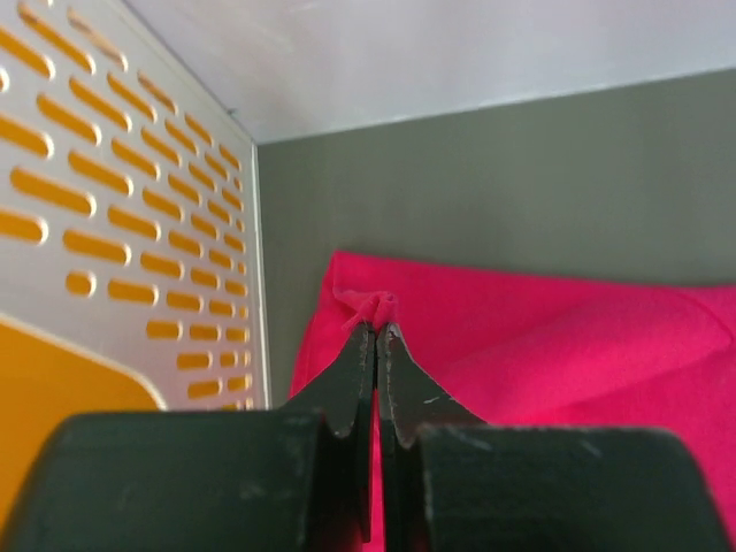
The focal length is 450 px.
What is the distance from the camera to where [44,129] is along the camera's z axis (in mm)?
123

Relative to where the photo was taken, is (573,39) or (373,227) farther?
(373,227)

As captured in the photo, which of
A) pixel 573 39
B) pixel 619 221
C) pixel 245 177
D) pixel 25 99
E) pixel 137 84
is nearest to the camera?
pixel 25 99

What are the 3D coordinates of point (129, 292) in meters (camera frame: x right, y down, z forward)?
(-0.083, 0.005, 0.152)

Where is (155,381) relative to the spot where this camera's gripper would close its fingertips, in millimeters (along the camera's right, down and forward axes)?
(-80, 19, 12)

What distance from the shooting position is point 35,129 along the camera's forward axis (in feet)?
0.395

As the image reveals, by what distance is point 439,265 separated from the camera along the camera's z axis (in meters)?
0.248

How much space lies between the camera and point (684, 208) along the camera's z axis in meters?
0.233

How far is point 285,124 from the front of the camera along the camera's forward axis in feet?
0.867

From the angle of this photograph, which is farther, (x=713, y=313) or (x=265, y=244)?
(x=265, y=244)

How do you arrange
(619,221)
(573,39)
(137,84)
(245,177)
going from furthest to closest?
(245,177) → (619,221) → (573,39) → (137,84)

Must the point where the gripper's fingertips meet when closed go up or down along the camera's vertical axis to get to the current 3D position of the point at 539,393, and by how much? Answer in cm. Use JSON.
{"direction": "down", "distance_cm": 4.1}

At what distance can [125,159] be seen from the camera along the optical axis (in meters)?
0.156

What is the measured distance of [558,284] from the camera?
9.34 inches

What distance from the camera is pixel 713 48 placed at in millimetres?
224

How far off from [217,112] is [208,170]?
1.52 inches

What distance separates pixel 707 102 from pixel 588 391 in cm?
16.8

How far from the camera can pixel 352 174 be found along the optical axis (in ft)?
0.878

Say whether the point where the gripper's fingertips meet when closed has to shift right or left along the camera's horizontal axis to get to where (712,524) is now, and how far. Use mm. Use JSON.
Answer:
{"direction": "right", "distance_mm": 21}

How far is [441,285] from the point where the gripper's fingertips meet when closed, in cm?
10.6

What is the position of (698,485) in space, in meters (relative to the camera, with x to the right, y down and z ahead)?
(0.023, 0.015, 0.031)

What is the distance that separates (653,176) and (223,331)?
9.33 inches

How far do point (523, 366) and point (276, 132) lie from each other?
195 mm

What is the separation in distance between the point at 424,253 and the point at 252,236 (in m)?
0.100

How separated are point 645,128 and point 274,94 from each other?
7.91 inches

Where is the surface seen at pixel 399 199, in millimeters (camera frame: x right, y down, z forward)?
(15, -45, 260)

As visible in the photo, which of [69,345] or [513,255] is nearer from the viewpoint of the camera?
[69,345]
